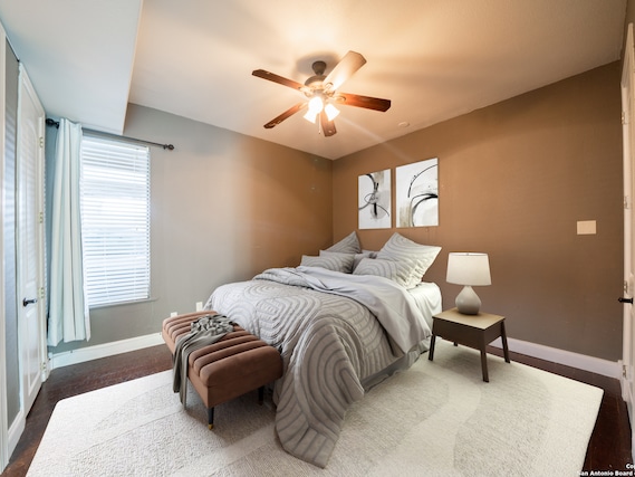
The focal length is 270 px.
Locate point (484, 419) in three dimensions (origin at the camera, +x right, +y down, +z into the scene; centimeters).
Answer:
(108, 117, 173)

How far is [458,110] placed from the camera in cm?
312

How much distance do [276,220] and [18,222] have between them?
272 cm

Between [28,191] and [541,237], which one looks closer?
[28,191]

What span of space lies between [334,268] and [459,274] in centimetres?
141

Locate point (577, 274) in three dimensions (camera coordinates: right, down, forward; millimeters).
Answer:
(2394, 330, 2465)

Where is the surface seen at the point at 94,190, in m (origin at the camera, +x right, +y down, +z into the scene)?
(-2.31, -0.49, 2.73)

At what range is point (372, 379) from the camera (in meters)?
2.14

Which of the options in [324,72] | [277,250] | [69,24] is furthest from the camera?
[277,250]

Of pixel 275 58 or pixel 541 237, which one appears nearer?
pixel 275 58

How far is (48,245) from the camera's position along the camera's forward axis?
2462 millimetres

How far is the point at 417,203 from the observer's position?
11.9 ft

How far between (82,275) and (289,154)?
3020 millimetres

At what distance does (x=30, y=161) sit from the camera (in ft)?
6.69

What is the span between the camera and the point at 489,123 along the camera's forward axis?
9.84 ft

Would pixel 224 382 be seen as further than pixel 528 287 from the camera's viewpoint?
No

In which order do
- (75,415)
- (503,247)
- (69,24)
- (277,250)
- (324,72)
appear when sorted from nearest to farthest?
(69,24) → (75,415) → (324,72) → (503,247) → (277,250)

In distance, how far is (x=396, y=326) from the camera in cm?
210

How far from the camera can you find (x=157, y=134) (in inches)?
122

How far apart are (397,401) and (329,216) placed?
3.29 metres

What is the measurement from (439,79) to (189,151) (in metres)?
2.89

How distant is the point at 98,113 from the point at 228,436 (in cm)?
291

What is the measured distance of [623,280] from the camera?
2.26 metres
